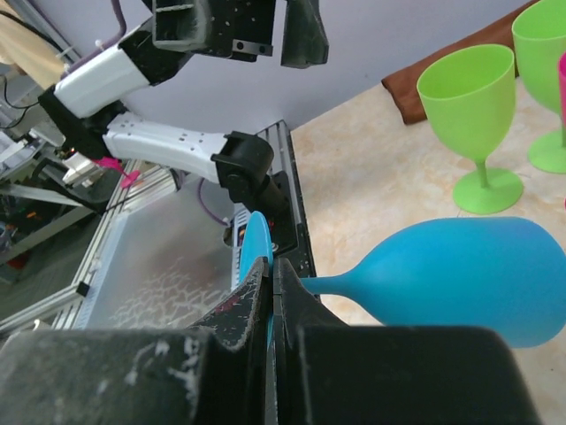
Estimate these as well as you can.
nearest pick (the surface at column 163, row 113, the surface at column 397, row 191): The surface at column 397, row 191.
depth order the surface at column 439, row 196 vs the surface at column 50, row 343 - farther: The surface at column 439, row 196.
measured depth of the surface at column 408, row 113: 56.7 cm.
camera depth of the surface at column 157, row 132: 52.7 cm.
